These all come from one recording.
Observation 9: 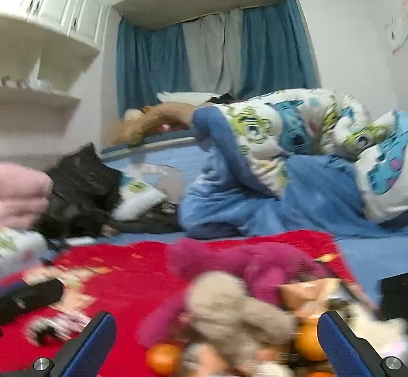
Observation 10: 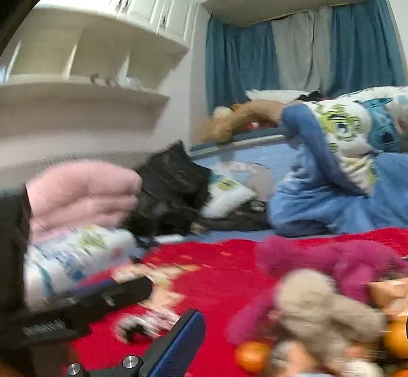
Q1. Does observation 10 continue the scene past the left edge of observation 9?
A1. yes

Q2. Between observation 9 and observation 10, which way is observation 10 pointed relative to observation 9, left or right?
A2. left

